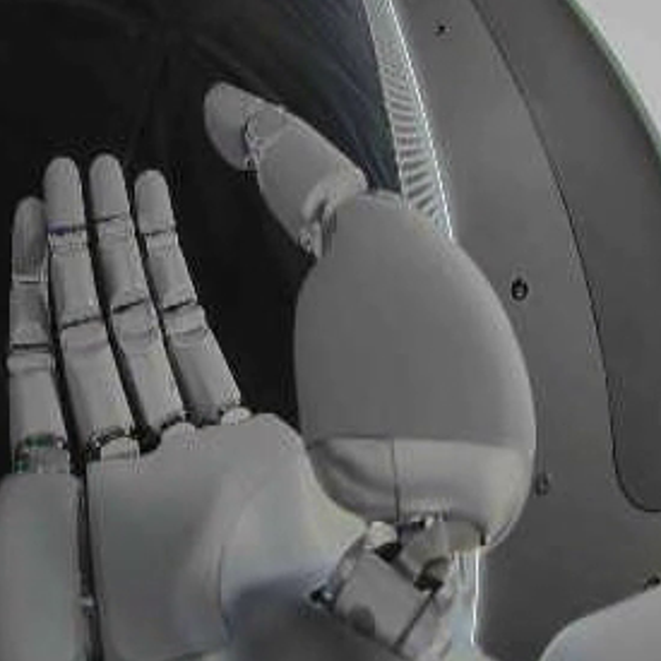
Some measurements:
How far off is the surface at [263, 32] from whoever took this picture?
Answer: 971 millimetres
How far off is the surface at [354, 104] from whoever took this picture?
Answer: 1510 millimetres
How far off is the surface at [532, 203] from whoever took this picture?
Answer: 1419 millimetres
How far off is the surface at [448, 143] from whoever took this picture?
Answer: 1725 millimetres
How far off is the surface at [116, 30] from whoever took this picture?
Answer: 503 millimetres
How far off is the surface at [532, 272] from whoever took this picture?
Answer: 1441 millimetres
